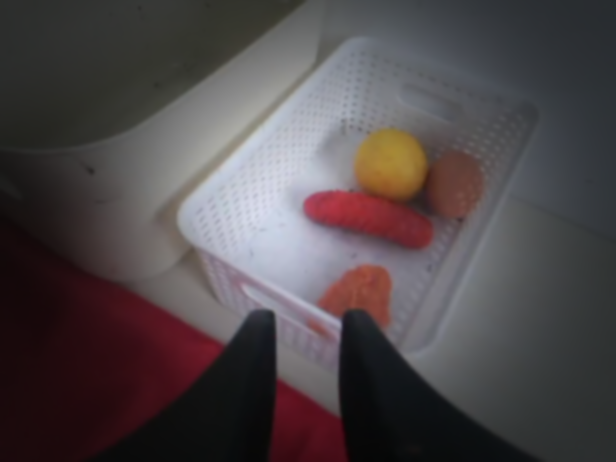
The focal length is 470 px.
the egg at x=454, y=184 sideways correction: 4.3 in to the right
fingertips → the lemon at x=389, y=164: 9.2 in
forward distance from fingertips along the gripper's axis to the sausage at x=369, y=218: 8.2 in
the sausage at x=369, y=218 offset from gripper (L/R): 1.9 in to the right
